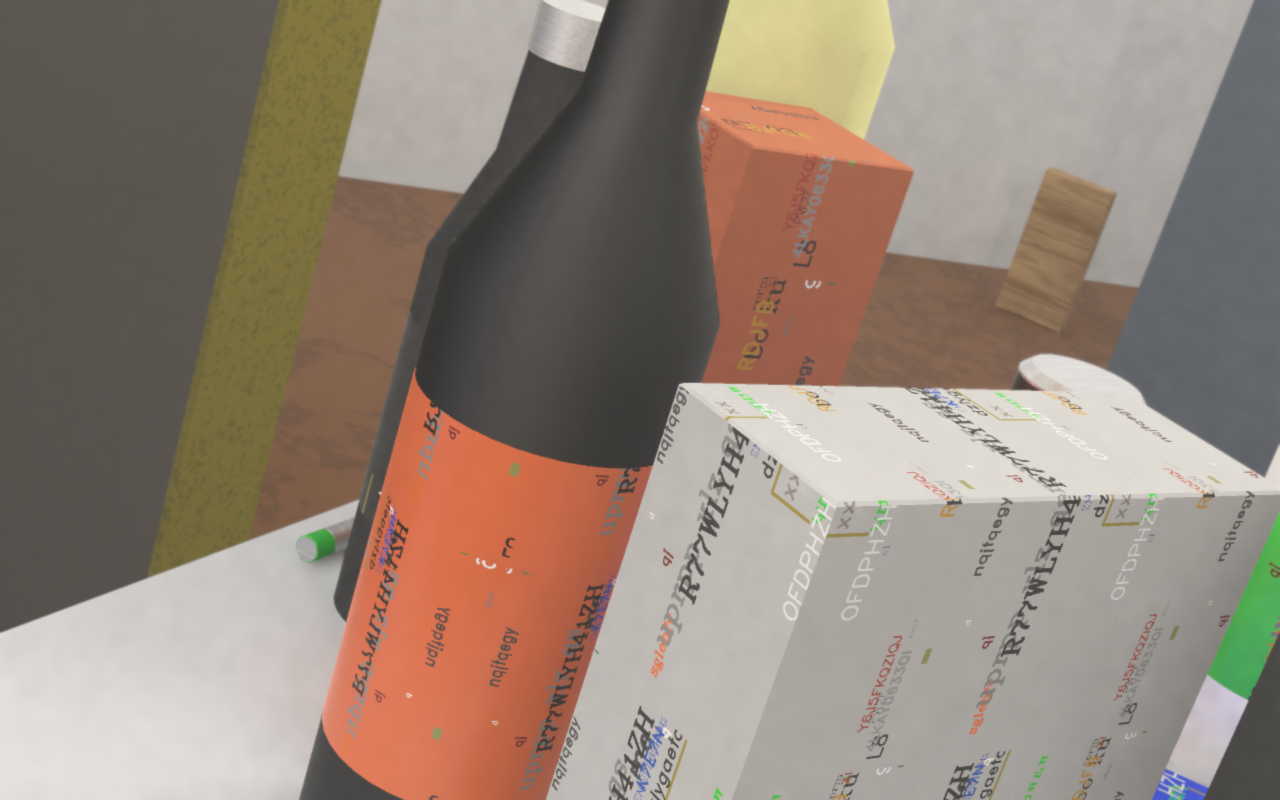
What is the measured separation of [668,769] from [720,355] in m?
0.250

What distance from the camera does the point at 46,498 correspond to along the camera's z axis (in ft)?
3.661

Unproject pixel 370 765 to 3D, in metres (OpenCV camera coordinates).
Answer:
(-0.075, 0.101, 0.559)

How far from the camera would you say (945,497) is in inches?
17.18

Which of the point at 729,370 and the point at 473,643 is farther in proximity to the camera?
the point at 729,370

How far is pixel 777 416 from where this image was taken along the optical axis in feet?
1.486

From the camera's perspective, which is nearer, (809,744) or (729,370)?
(809,744)

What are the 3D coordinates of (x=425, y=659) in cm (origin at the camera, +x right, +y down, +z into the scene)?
(-5.8, 7.0, 54.3)

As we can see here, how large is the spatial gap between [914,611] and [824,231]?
0.260 metres

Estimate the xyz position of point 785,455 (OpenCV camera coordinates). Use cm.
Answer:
(3.1, 1.2, 43.2)

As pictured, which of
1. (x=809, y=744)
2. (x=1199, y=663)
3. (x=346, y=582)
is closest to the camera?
(x=809, y=744)

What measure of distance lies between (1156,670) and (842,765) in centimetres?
10.5

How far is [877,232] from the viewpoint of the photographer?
0.697 m

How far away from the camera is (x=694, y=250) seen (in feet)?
1.714

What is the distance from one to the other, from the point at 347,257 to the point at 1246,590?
2509mm

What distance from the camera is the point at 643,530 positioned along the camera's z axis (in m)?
0.466

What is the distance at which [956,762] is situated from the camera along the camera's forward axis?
48.3 cm

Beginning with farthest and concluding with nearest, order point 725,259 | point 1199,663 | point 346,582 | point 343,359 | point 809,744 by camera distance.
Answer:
1. point 343,359
2. point 346,582
3. point 725,259
4. point 1199,663
5. point 809,744

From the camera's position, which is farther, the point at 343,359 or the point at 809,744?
the point at 343,359

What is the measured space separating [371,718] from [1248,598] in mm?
386

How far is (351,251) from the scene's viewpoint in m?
3.211

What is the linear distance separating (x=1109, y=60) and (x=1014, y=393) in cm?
388.7

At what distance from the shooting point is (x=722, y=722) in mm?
443
